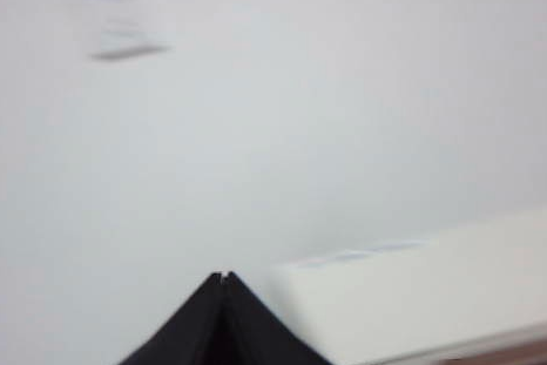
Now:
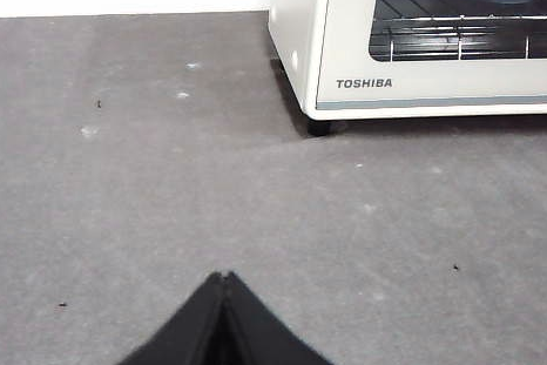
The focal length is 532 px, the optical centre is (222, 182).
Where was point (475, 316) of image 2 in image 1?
out of view
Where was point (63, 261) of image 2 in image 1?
out of view
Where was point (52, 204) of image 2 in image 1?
out of view
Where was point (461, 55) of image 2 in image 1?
out of view
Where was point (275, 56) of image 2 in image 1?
out of view
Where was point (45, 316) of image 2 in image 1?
out of view
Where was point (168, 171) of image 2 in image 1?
out of view
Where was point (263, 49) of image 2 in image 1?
out of view
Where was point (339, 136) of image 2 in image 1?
out of view
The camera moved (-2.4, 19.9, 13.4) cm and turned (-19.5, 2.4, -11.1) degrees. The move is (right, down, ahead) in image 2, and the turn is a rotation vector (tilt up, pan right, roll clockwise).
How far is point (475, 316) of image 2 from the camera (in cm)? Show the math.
Same point in image 1: out of view, so can't triangulate
Depth: about 27.3 cm
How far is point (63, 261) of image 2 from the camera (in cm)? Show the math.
Same point in image 1: out of view, so can't triangulate
Depth: about 30.4 cm
